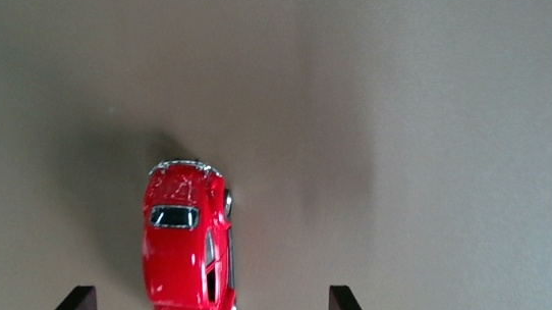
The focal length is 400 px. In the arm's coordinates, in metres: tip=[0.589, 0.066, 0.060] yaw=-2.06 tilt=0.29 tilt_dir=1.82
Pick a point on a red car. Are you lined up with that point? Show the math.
Red car: pixel (188, 201)
Going straight down, the gripper lands at: (247, 215)
Error right in the image ≈ -0.022 m
Error up in the image ≈ 0.024 m
Image right, in the arm's axes = (cos(yaw), sin(yaw)) = (cos(-2.06), sin(-2.06)) = (-0.470, -0.883)
Image up, in the arm's axes = (-sin(yaw), cos(yaw)) = (0.883, -0.470)
Move = error right * image right + error up * image up = -0.022 * (-0.470, -0.883) + 0.024 * (0.883, -0.470) = (0.032, 0.008) m
New position = tip + move = (0.589, 0.066) + (0.032, 0.008) = (0.621, 0.074) m
Distance to move = sqrt(0.032^2 + 0.008^2) = 0.033 m
Lined up (within 0.02 m)? 0.033 >= 0.02, so no
